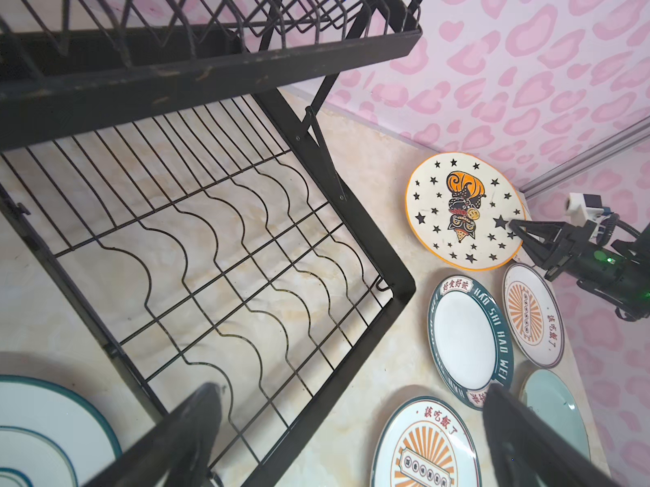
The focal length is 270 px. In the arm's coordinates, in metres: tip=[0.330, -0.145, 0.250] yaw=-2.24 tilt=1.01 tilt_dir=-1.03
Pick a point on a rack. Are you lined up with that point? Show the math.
Rack: at (181, 207)
Spot straight below the gripper: (235, 392)
Gap right in the image: about -0.084 m
Gap up in the image: about 0.167 m
Image right, in the arm's axes = (cos(yaw), sin(yaw)) = (cos(-2.24), sin(-2.24)) = (-0.620, -0.784)
Image up, in the arm's axes = (-sin(yaw), cos(yaw)) = (0.784, -0.620)
Move = gap right * image right + gap up * image up = -0.084 * (-0.620, -0.784) + 0.167 * (0.784, -0.620) = (0.183, -0.038) m
Goal = tip + move = (0.330, -0.145) + (0.183, -0.038) = (0.513, -0.183) m
Distance to move = sqrt(0.183^2 + (-0.038)^2) = 0.187 m
Lined up (within 0.02 m)? 0.187 >= 0.02, so no
